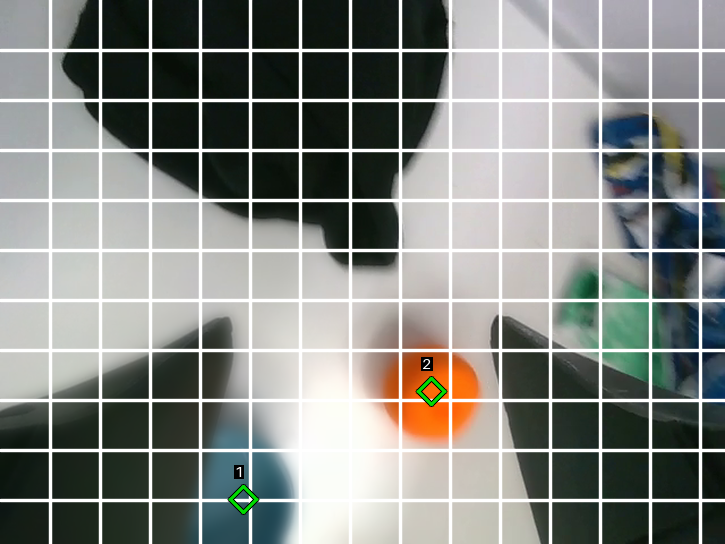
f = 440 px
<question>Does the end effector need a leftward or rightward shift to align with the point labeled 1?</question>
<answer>left</answer>
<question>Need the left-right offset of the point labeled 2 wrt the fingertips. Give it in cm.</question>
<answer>5 to the right</answer>
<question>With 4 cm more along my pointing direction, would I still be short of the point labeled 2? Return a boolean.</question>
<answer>True</answer>
